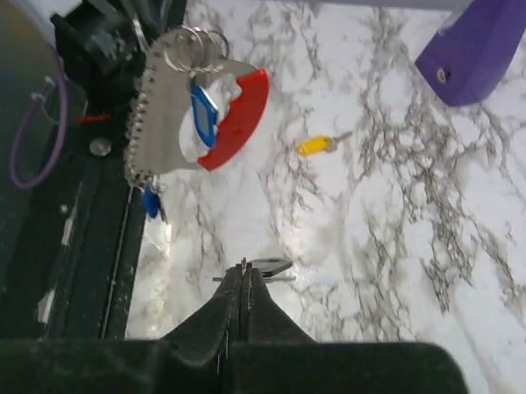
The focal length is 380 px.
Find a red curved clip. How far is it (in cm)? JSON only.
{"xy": [244, 110], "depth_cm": 25.2}
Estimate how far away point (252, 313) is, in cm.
9.8
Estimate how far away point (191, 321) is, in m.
0.094
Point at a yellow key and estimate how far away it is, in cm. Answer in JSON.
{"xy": [318, 144], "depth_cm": 54.3}
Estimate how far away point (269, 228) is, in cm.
49.1
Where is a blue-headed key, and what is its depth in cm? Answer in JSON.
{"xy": [203, 114], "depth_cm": 23.6}
